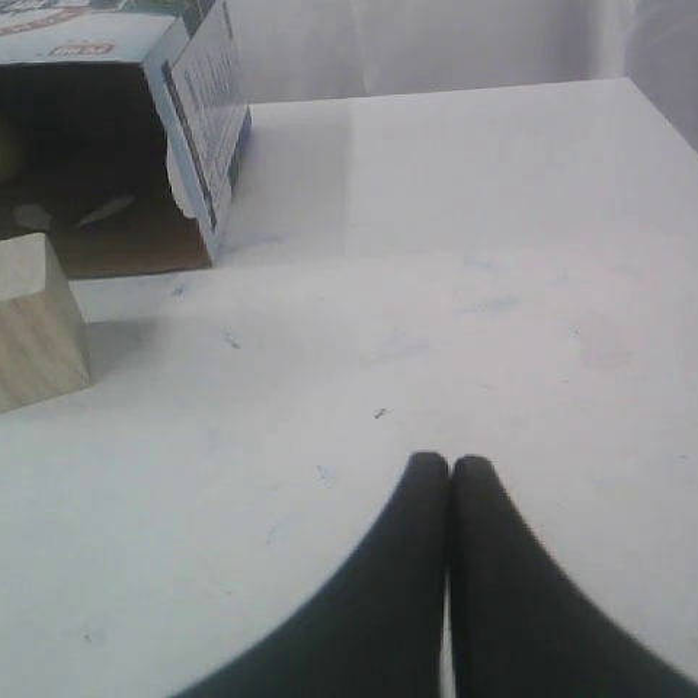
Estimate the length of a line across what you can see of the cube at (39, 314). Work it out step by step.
Actual size ≈ 8.8 cm
Endpoints: (39, 233), (39, 400)
Size in pixels = 400 − 233 = 167 px
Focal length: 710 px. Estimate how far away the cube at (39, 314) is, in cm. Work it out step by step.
Depth = focal length × actual size / size in pixels = 710 × 8.8 / 167 = 37.4 cm
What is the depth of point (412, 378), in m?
0.37
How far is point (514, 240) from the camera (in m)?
0.48
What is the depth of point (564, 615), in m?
0.07
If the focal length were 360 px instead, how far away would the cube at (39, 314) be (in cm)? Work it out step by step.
Depth = focal length × actual size / size in pixels = 360 × 8.8 / 167 = 19.0 cm
